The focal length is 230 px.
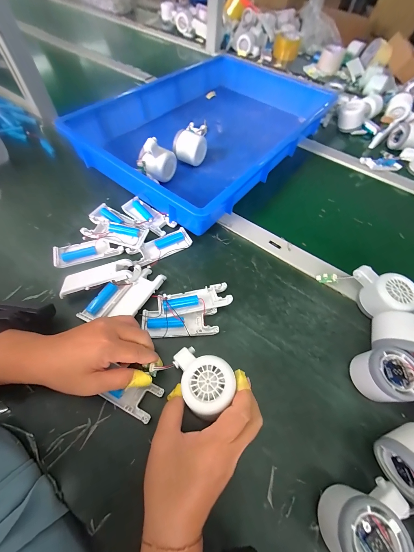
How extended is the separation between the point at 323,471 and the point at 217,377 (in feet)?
0.53

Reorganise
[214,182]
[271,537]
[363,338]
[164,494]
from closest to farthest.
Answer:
[164,494] → [271,537] → [363,338] → [214,182]

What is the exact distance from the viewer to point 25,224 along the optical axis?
400mm

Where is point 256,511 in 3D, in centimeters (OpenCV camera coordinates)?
(5.1, 24.5, 23.6)

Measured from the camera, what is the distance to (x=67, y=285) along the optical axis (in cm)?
32.2

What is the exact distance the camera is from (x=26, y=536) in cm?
18.5

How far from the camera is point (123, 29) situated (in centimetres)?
99.7

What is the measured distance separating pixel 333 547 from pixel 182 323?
0.27 meters

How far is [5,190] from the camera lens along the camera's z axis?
0.45 meters

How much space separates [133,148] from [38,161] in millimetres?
211

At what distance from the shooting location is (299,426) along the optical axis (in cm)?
27.3

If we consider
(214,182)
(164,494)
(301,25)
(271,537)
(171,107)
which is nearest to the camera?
(164,494)

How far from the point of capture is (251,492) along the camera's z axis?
0.803ft

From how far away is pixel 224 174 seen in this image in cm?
50.5

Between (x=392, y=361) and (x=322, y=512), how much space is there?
0.18m

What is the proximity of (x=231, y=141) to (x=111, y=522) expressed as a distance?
2.169 ft

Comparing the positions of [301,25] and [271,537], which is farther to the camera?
[301,25]

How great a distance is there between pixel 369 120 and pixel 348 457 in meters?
0.77

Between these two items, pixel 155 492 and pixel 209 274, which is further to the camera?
pixel 209 274

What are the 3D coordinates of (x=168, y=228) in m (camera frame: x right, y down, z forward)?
(-0.071, -0.087, 0.420)

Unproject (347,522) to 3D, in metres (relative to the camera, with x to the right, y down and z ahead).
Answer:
(0.123, 0.217, 0.199)

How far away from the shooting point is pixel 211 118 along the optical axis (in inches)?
23.99

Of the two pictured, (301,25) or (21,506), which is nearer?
(21,506)
